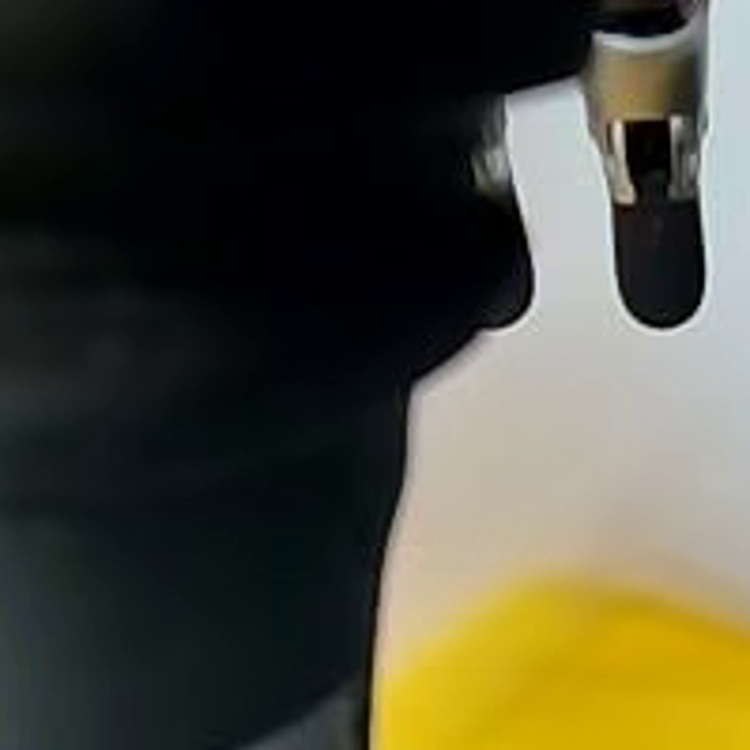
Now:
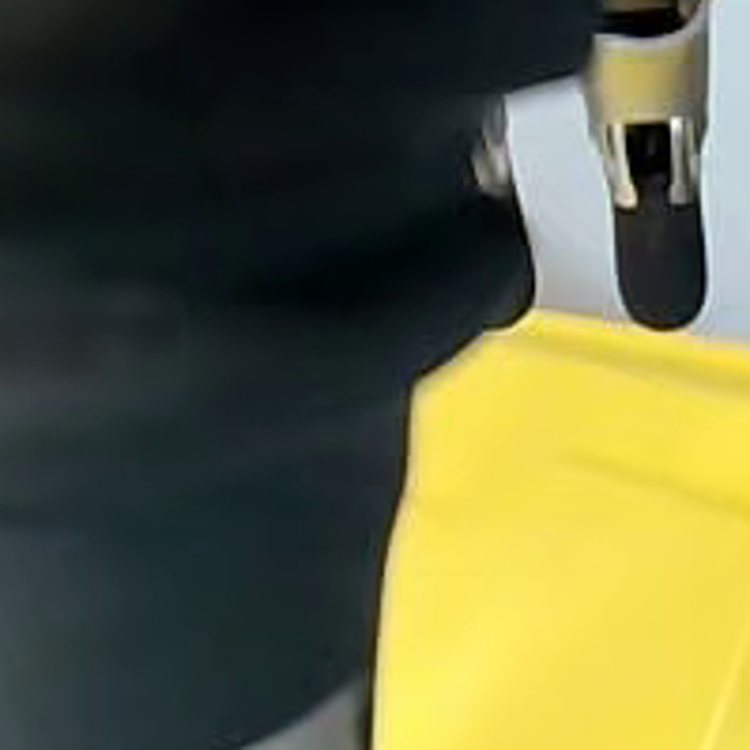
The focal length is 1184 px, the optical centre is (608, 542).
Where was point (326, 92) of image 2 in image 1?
on the gripper
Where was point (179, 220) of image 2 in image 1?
on the gripper
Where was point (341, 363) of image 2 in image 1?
on the gripper
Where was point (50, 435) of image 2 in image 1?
on the gripper
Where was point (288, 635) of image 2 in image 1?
on the gripper
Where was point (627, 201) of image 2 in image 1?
on the gripper
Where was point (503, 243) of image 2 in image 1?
on the gripper
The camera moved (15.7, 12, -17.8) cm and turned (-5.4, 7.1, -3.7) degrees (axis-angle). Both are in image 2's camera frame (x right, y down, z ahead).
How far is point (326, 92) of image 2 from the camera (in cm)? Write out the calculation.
In image 1: it moves with the camera, so can't triangulate
Estimated depth ≈ 5.1 cm
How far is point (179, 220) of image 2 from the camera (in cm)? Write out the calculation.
In image 1: it moves with the camera, so can't triangulate
Estimated depth ≈ 4.9 cm
